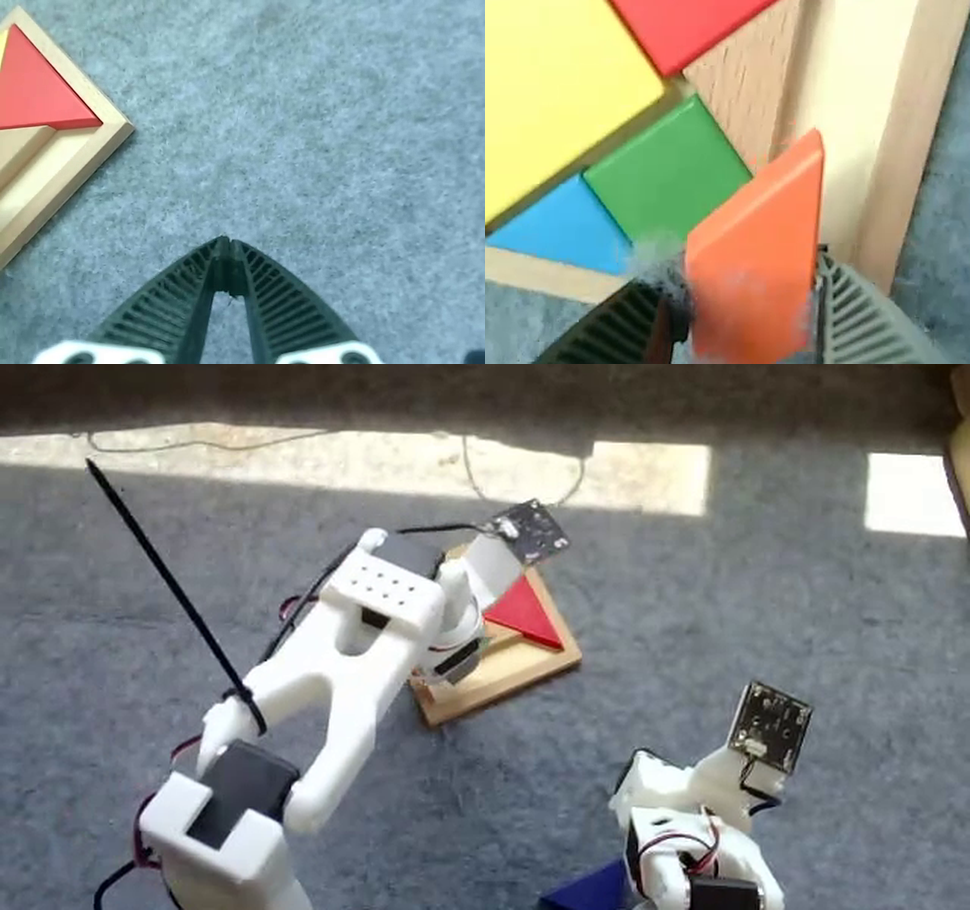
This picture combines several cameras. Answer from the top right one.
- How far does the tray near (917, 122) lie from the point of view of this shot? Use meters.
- 0.126m
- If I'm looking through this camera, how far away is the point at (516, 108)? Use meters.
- 0.135m
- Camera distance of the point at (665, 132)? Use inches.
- 5.2in
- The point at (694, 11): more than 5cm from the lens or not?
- Yes
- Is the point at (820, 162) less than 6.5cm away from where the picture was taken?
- No
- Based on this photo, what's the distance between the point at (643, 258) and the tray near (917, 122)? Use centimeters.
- 6.8cm
